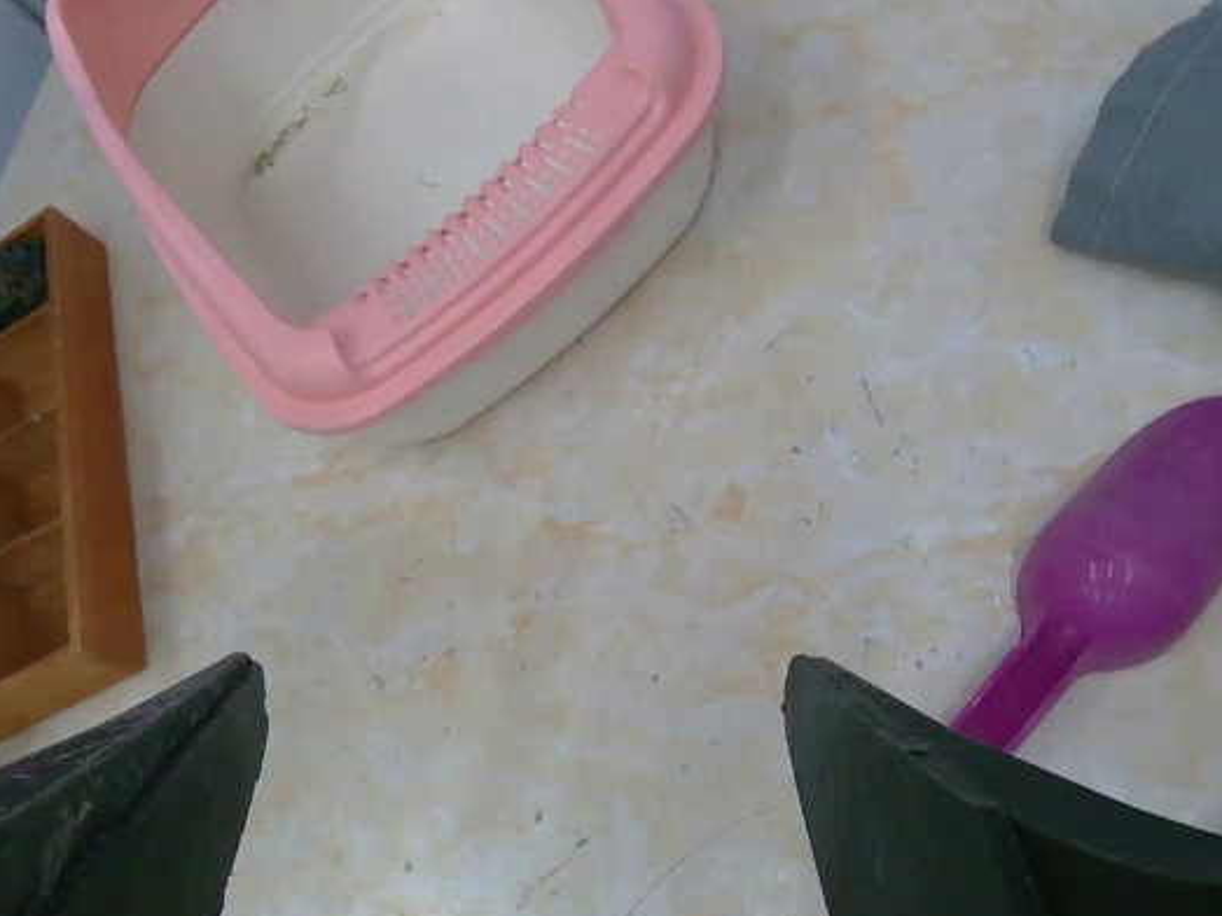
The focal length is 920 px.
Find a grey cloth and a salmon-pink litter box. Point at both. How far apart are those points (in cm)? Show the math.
Grey cloth: at (1185, 188), depth ≈ 33.9 cm
Salmon-pink litter box: at (400, 183), depth ≈ 56.3 cm
Gap in the image plane ≈ 34.3 cm
Depth gap = 56.3 − 33.9 = 22.4 cm
Total distance = √(gap in the image plane² + depth gap²) = √(34.3² + 22.4²) = 41.0 cm
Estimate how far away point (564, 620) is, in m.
0.432
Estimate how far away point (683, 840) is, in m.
0.379
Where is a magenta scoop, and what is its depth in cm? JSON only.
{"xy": [1139, 552], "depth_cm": 31.2}
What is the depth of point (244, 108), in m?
0.617
